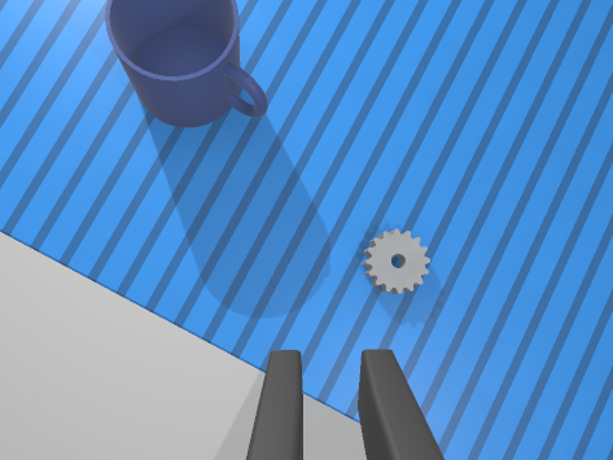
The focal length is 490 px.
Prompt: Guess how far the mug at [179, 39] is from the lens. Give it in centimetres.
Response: I'd say 42.8cm.

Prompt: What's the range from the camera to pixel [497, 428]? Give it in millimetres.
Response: It's 410mm away.

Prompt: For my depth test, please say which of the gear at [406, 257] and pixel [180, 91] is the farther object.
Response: The gear at [406, 257] is further away.

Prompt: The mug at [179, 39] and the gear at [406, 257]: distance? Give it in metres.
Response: Looks like 0.267m.

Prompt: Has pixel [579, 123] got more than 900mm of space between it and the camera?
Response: no

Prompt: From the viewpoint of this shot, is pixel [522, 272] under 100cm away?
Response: yes

